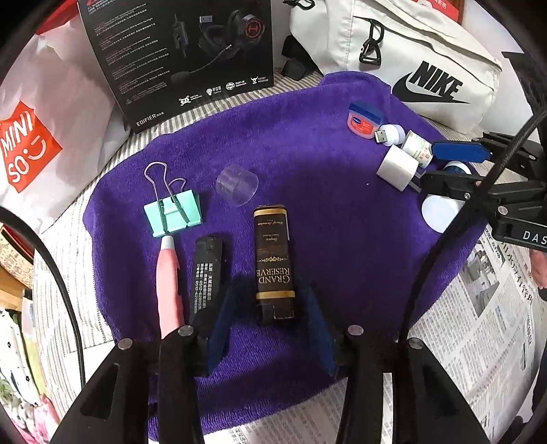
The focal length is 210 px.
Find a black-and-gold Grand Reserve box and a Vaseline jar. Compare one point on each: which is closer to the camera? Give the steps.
Black-and-gold Grand Reserve box: at (273, 259), depth ≈ 12.7 cm
Vaseline jar: at (362, 121), depth ≈ 17.0 cm
Comparison: 12.7 < 17.0
Closer: black-and-gold Grand Reserve box
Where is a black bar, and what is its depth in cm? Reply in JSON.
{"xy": [207, 273], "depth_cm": 12.4}
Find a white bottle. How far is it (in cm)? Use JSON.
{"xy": [439, 212], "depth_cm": 12.4}
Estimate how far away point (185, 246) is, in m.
0.144
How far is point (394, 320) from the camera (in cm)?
11.6
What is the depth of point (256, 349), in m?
0.114
